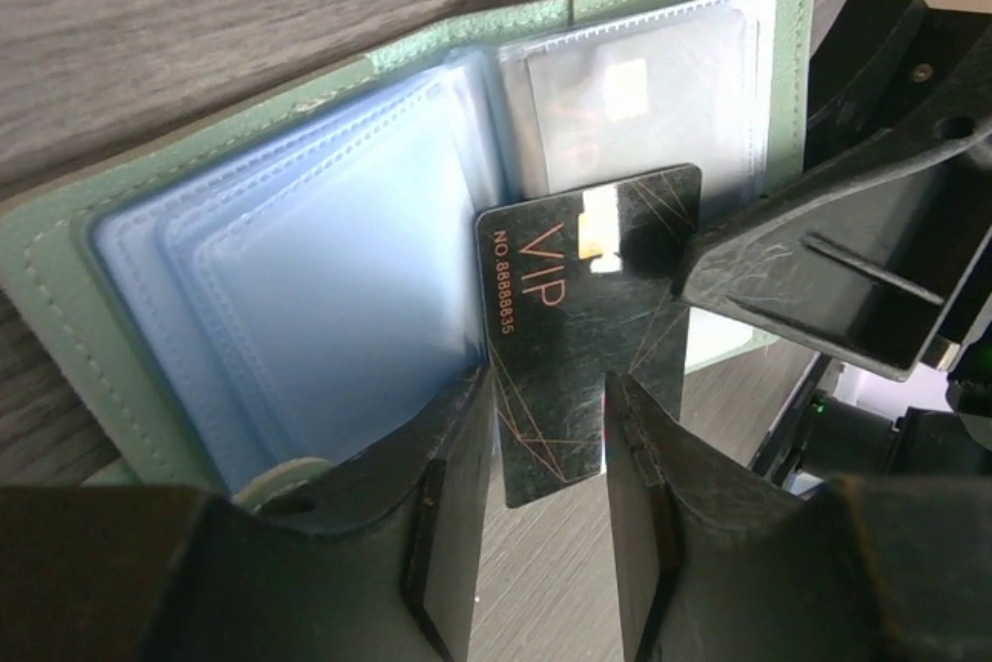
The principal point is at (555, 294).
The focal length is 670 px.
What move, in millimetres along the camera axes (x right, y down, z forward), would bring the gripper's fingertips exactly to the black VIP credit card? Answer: (9, -28, -8)
